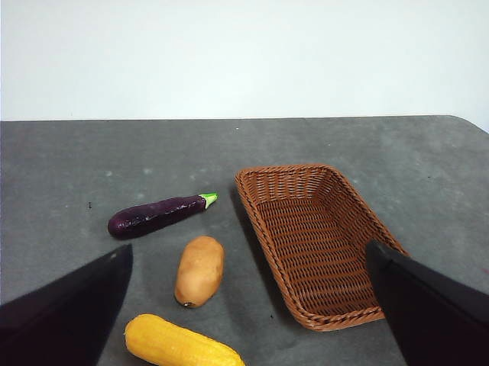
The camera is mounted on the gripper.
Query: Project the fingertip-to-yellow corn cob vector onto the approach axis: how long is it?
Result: 15.8 cm more.
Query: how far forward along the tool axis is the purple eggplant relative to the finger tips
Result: Close to 34.7 cm.
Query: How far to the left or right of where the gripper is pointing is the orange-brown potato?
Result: That's 5.8 cm to the left.
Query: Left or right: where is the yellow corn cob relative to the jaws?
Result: Left.
